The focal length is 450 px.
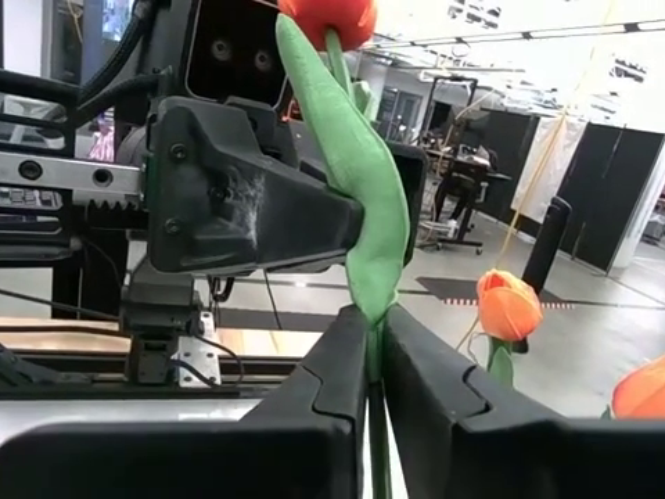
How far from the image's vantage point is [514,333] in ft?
0.760

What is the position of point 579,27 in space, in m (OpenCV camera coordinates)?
(2.587, -2.327, 4.655)

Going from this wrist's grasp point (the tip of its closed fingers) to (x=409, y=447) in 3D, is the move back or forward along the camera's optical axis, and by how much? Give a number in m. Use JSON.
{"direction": "back", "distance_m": 0.033}

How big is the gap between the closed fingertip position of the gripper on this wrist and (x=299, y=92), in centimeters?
6.4

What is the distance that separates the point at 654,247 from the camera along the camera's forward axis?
17.124 feet

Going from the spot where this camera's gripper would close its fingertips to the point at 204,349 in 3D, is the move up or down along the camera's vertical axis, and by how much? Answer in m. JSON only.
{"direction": "down", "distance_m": 0.120}

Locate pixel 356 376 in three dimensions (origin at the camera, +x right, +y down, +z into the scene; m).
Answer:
(0.004, 0.020, 0.069)

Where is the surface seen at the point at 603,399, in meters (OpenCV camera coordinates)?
(1.608, 0.893, 2.633)

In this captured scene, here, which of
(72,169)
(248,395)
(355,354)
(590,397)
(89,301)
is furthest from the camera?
(590,397)

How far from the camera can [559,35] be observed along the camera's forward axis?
15.613 ft

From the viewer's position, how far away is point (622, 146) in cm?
496.6

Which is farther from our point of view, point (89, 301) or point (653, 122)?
point (653, 122)

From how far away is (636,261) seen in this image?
17.463 ft

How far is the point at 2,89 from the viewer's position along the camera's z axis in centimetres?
13.9

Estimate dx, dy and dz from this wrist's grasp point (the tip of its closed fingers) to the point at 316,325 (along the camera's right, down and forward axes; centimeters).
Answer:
(-10.9, 45.2, 268.0)

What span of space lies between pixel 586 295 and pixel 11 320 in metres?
4.835

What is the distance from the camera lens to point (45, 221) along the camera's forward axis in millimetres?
148

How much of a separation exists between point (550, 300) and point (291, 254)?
4516 millimetres

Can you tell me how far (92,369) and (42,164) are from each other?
0.489m

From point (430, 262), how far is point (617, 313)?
1776 millimetres

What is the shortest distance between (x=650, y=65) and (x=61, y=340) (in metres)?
5.819

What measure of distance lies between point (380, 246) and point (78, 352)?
1.889ft

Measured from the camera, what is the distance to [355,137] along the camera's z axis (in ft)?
0.373

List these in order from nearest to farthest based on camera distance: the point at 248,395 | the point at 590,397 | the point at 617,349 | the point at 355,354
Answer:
the point at 355,354, the point at 248,395, the point at 590,397, the point at 617,349

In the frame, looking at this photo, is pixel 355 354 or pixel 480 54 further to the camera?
pixel 480 54

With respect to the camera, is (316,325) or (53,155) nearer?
(53,155)

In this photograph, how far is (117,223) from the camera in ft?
0.525
